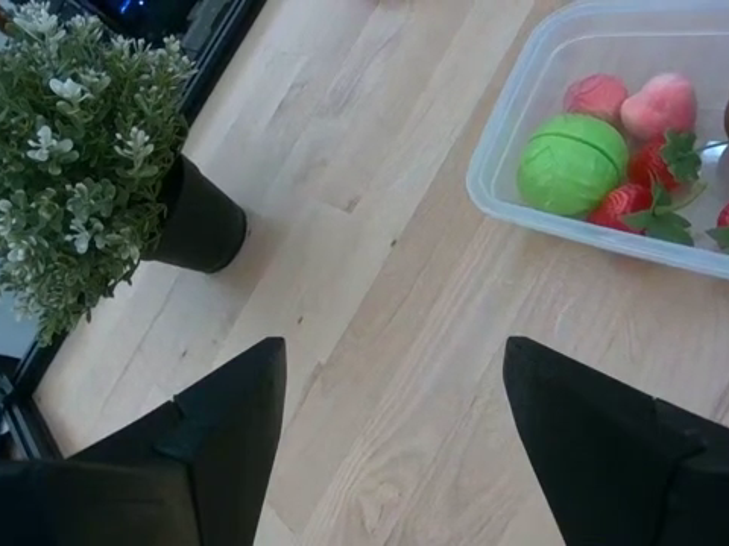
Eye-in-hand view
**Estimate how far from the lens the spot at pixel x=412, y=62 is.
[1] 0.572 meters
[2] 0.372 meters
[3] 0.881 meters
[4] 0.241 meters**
[2]

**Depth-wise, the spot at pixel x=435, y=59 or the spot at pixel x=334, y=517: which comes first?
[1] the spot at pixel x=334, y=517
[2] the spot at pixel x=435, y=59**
[1]

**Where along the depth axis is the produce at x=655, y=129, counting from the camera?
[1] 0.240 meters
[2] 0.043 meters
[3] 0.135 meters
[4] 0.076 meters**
[1]

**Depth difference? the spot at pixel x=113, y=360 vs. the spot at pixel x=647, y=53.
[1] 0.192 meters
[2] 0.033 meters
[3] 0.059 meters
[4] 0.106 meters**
[1]

